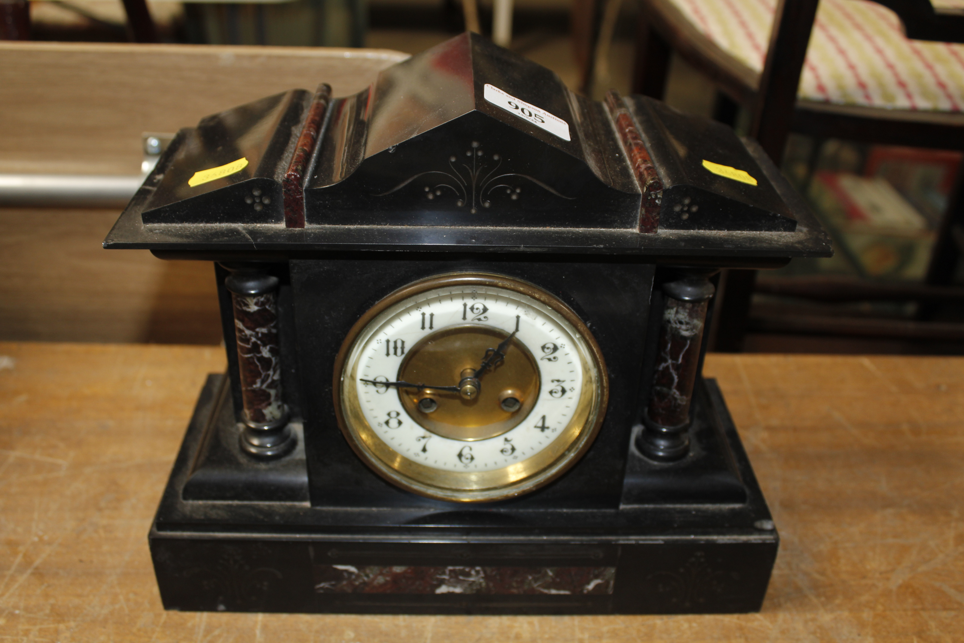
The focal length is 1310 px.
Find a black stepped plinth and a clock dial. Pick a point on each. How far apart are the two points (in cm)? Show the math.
Black stepped plinth: pixel (467, 539), depth ≈ 67.5 cm
Clock dial: pixel (470, 388), depth ≈ 63.8 cm
Difference across the image ≈ 8.0 cm
Depth difference = 67.5 − 63.8 = 3.7 cm
Total distance = √(difference across the image² + depth difference²) = √(8.0² + 3.7²) = 8.8 cm
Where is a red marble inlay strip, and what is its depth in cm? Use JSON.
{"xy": [464, 579], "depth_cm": 69.2}
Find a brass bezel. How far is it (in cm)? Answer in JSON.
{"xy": [491, 478], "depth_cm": 67.3}
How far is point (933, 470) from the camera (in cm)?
80.2
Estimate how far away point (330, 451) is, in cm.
67.2
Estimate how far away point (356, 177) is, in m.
0.599
